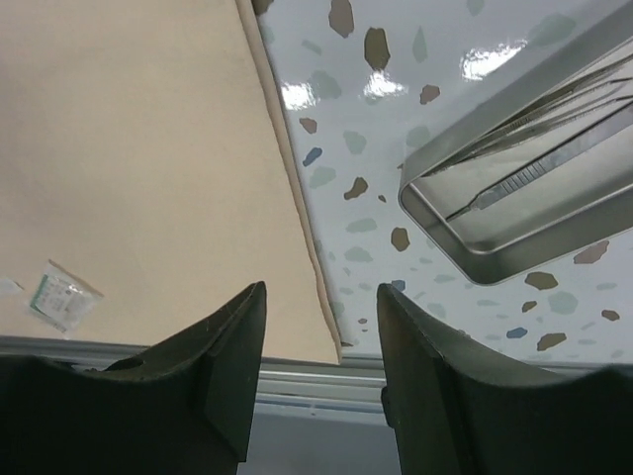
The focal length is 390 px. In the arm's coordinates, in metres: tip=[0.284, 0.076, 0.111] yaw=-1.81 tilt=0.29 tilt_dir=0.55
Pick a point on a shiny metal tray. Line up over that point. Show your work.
Shiny metal tray: pixel (544, 218)
Spot straight below the gripper: (358, 164)
Gap right in the picture ≈ 0.111 m
Gap up in the picture ≈ -0.022 m
Picture right, in the arm's axes = (cos(yaw), sin(yaw)) = (cos(-1.81), sin(-1.81)) = (-0.237, -0.972)
Picture up, in the arm's axes = (-sin(yaw), cos(yaw)) = (0.972, -0.237)
Move = gap right × picture right + gap up × picture up = 0.111 × (-0.237, -0.972) + (-0.022) × (0.972, -0.237) = (-0.048, -0.103) m
Goal = tip + move = (0.284, 0.076) + (-0.048, -0.103) = (0.236, -0.027) m
Length of the move = √((-0.048)² + (-0.103)²) = 0.114 m
Lined up before moving (within 0.02 m)? 0.114 ≥ 0.02, so no
